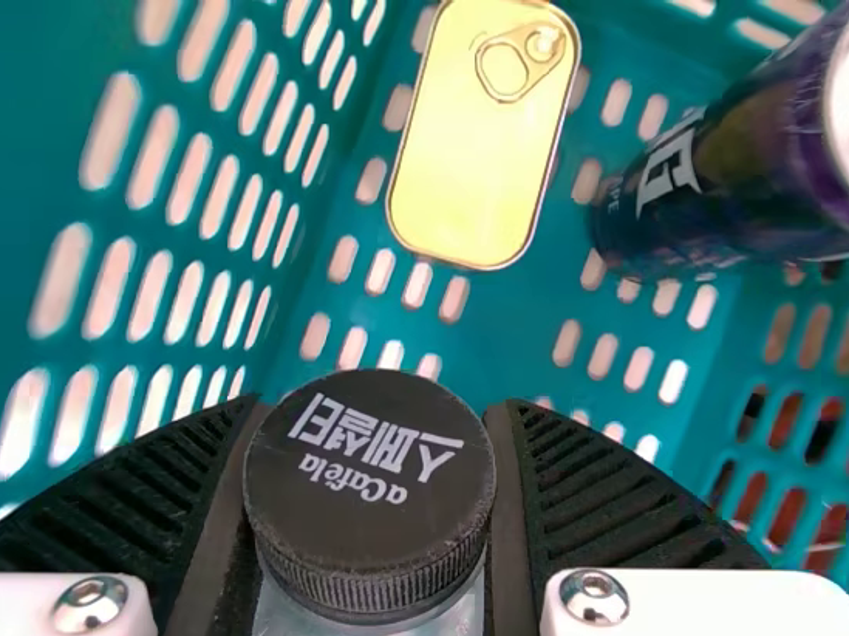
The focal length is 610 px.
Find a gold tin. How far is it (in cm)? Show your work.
Location: (498, 65)
Edges: (411, 109), (554, 147)
Size in pixels = √((554 - 411)² + (147 - 109)²) = 148 px
True size ≈ 5.5 cm
Distance = focal length · true size / size in pixels = 610 · 5.5 / 148 = 22.7 cm
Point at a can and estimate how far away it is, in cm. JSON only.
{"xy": [798, 169], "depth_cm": 13.3}
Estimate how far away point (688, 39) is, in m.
0.257
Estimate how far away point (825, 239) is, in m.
0.143
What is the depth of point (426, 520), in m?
0.090
